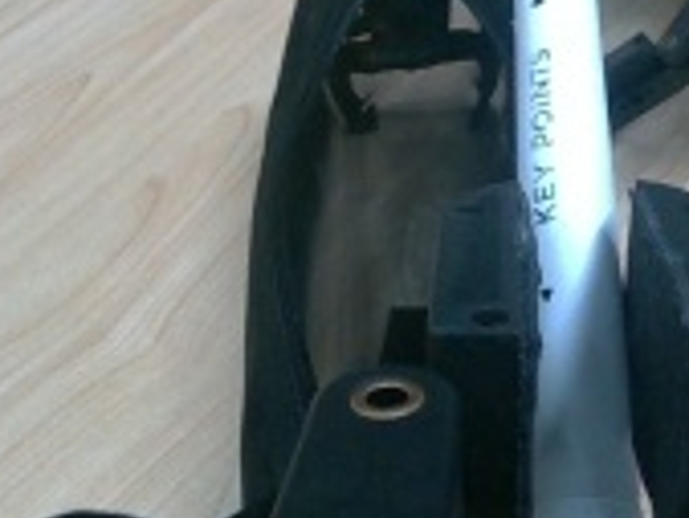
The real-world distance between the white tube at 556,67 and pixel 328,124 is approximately 7.2 in.
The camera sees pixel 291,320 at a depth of 7.0 in.
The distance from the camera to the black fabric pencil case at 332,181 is 11.7 in.
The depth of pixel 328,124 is 12.1 in.
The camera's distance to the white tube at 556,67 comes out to 5.2 in.
